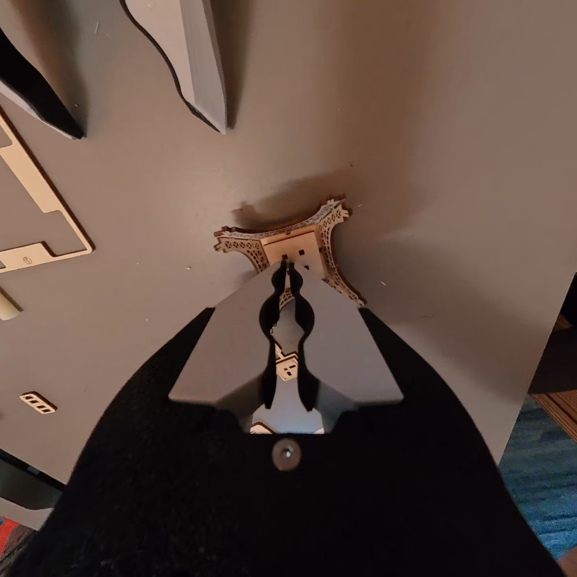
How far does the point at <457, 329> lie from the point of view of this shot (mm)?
197
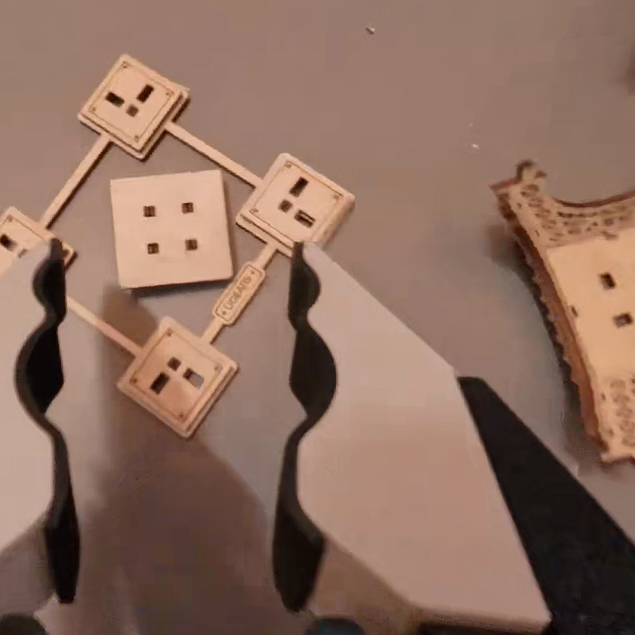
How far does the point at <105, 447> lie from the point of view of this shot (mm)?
164
